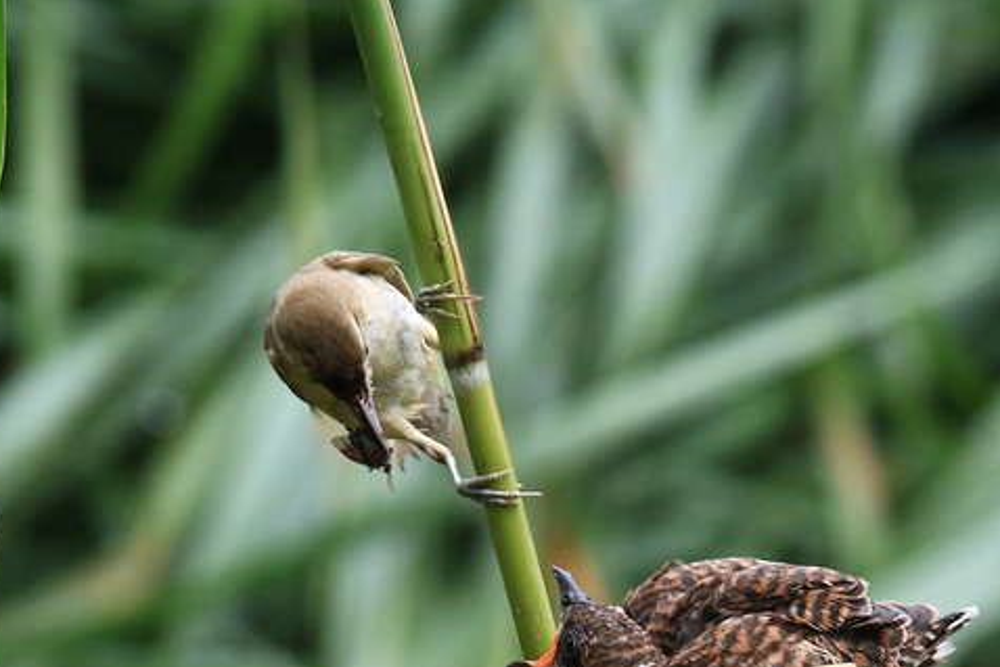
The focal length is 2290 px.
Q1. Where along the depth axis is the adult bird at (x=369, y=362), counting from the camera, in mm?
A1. Approximately 513 millimeters.

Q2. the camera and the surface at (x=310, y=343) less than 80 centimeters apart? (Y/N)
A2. Y.

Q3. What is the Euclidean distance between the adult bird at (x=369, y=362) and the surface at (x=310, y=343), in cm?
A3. That's roughly 2.5 centimeters.

